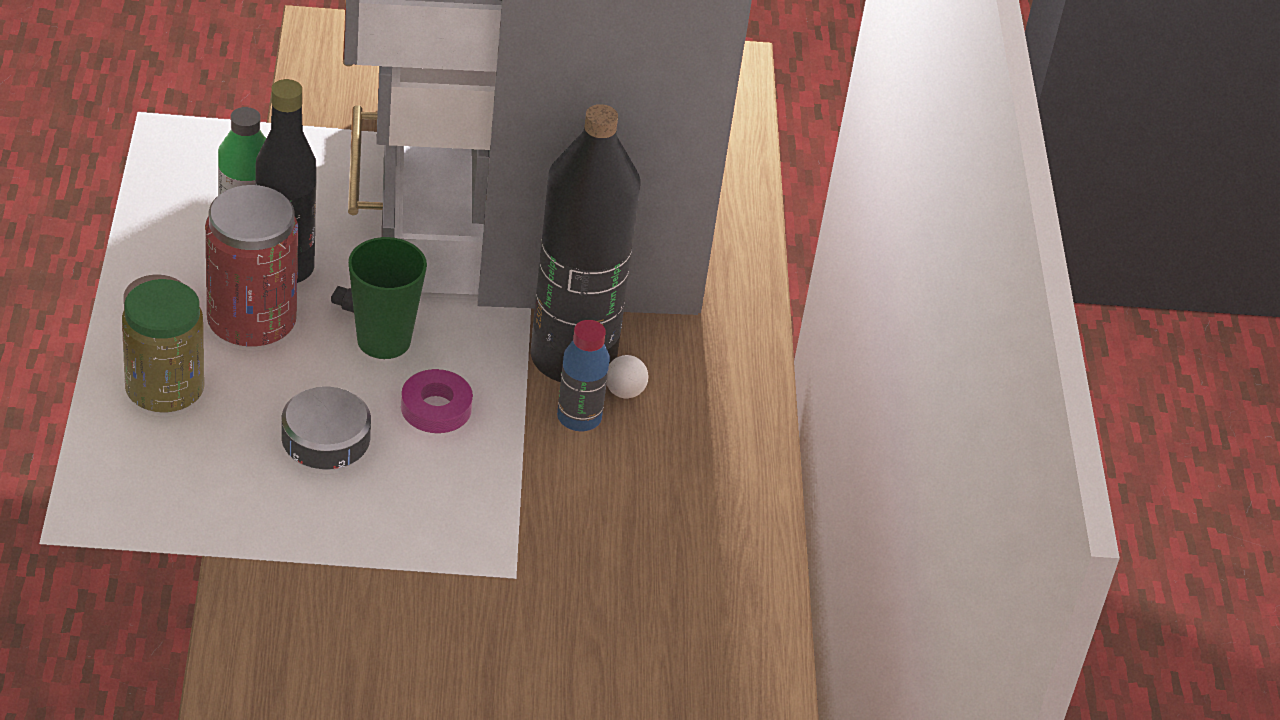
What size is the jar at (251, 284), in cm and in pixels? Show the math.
Actual size ≈ 16.1 cm
Opposite edges: (251, 185), (251, 346)
Size in the image = 346 - 185 = 161 px
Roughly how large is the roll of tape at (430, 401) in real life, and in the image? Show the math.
Actual size ≈ 6.8 cm
Opposite edges: (401, 401), (471, 401)
Size in the image = 471 - 401 = 70 px
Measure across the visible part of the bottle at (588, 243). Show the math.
Actual size ≈ 8.6 cm
Opposite edges: (542, 238), (631, 248)
Size in the image = sqrt((631 - 542)^2 + (248 - 238)^2) = 90 px
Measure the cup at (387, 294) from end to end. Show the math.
Actual size ≈ 12.0 cm
Opposite edges: (387, 237), (387, 358)
Size in the image = 358 - 237 = 121 px
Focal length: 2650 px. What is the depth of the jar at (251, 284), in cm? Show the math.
Distance from the camera = focal length * actual size / size in the image = 2650 * 16.1 / 161 = 265.0 cm
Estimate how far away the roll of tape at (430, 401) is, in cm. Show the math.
Distance from the camera = focal length * actual size / size in the image = 2650 * 6.8 / 70 = 257.4 cm
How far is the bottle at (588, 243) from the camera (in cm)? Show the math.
Distance from the camera = focal length * actual size / size in the image = 2650 * 8.6 / 90 = 253.2 cm
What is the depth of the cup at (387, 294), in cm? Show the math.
Distance from the camera = focal length * actual size / size in the image = 2650 * 12.0 / 121 = 262.8 cm
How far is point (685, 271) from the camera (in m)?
2.684
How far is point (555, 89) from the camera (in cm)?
251.1
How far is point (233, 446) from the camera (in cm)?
253.0
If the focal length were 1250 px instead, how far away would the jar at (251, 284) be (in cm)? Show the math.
Distance from the camera = focal length * actual size / size in the image = 1250 * 16.1 / 161 = 125.0 cm
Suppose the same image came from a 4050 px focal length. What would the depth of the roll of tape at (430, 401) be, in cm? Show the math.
Distance from the camera = focal length * actual size / size in the image = 4050 * 6.8 / 70 = 393.4 cm
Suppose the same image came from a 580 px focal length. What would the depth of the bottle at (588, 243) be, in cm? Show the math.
Distance from the camera = focal length * actual size / size in the image = 580 * 8.6 / 90 = 55.4 cm
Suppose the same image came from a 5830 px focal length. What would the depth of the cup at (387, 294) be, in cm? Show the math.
Distance from the camera = focal length * actual size / size in the image = 5830 * 12.0 / 121 = 578.2 cm
